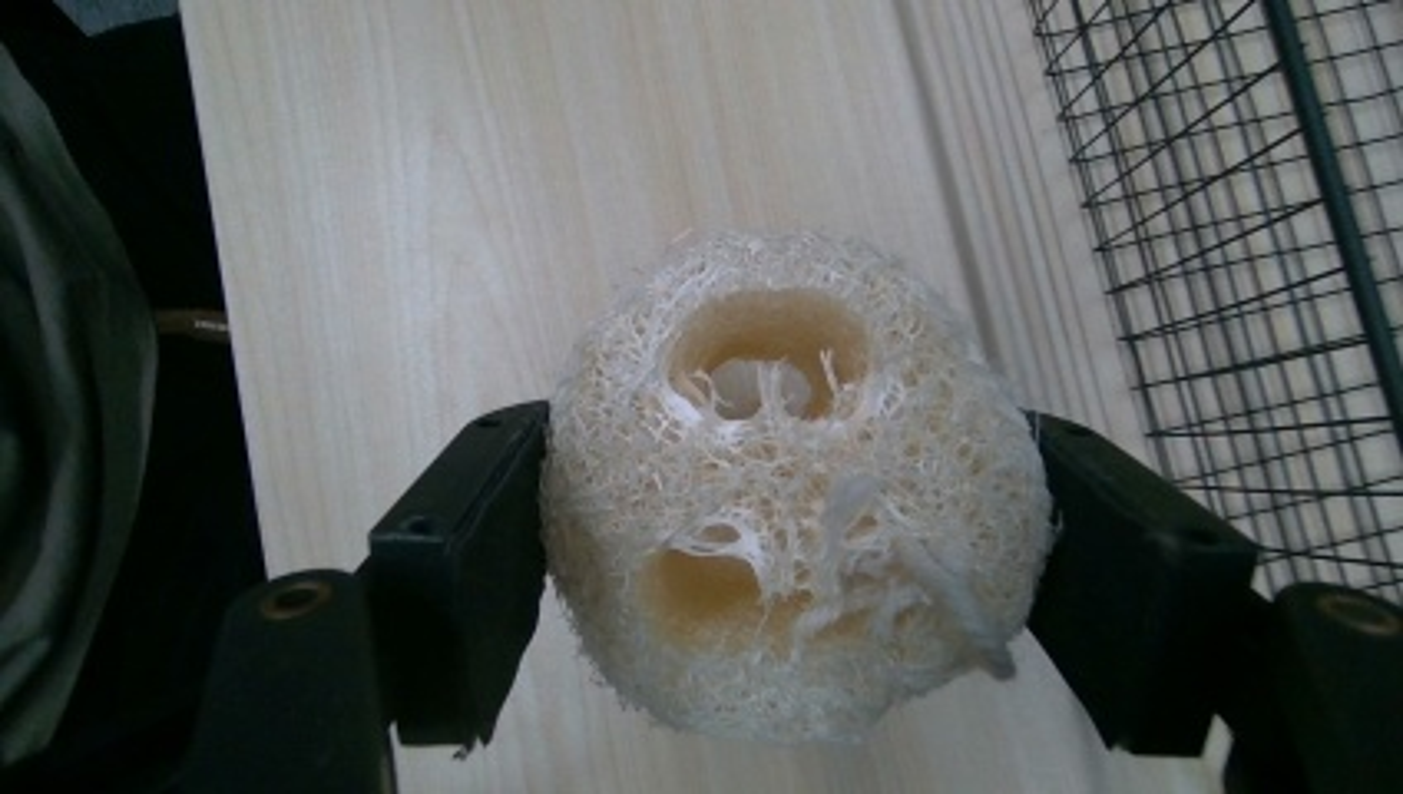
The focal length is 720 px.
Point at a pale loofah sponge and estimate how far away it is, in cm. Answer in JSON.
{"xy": [795, 501], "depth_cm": 6.9}
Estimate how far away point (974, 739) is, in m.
0.19
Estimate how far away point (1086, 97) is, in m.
0.21
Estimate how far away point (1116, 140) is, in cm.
20.5
